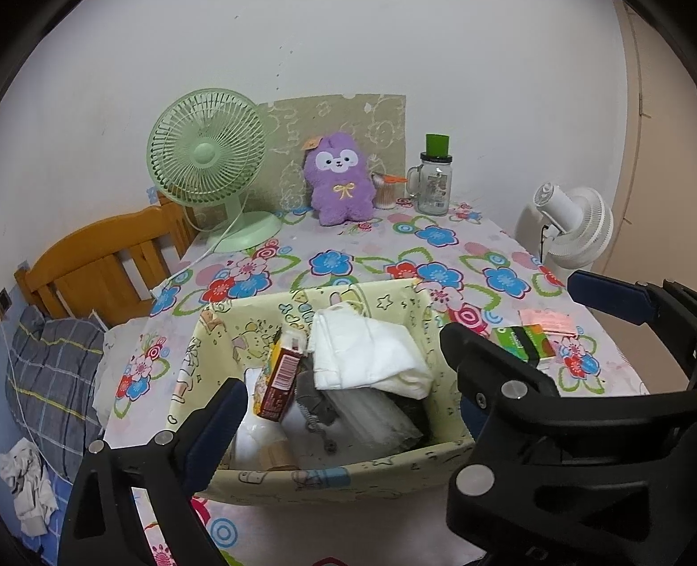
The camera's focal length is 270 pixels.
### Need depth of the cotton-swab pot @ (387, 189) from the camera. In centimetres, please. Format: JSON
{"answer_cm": 60.5}

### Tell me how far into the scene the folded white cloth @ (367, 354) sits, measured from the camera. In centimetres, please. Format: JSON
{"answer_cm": 17.8}

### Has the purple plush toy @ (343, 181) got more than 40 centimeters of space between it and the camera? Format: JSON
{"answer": true}

